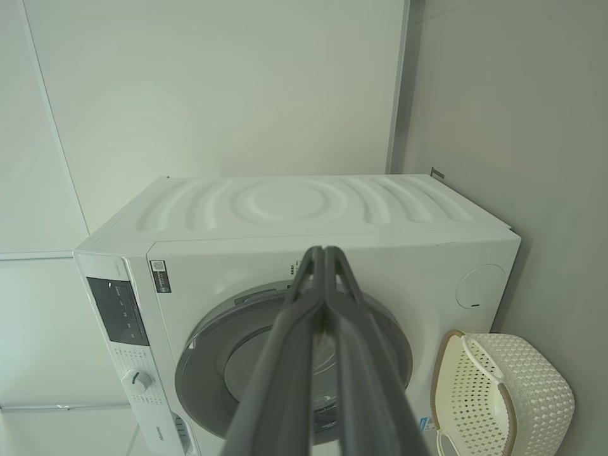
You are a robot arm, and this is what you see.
The estimated depth of the point at (595, 328) from the camera is 44.5 cm.
The estimated depth of the point at (243, 56) from the camera is 89.1 cm.
The estimated depth of the point at (55, 110) from the camera is 88.2 cm.
The estimated depth of the point at (504, 160) from the camera is 63.9 cm.
